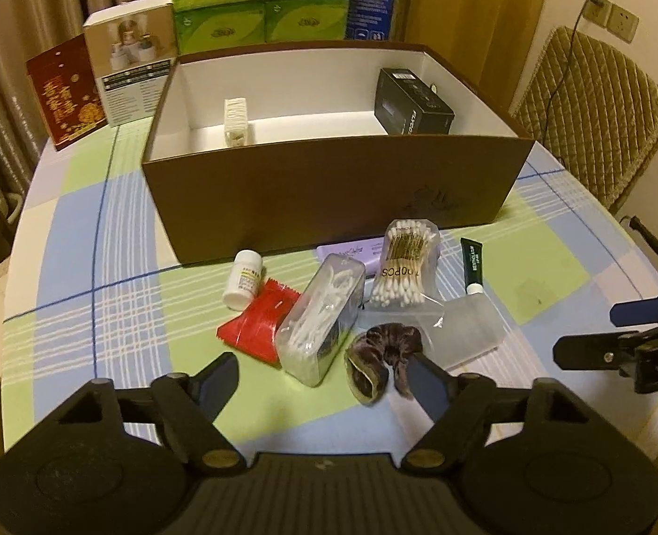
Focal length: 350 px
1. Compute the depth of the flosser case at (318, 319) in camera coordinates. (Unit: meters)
0.224 meters.
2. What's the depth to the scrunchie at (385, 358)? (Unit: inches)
9.2 inches.
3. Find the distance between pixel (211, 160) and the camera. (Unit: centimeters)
22.4 centimeters.
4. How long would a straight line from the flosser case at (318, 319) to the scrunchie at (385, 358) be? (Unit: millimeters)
55 millimeters.
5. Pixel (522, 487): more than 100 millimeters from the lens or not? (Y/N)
N.
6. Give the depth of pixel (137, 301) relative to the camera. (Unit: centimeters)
28.1 centimeters.
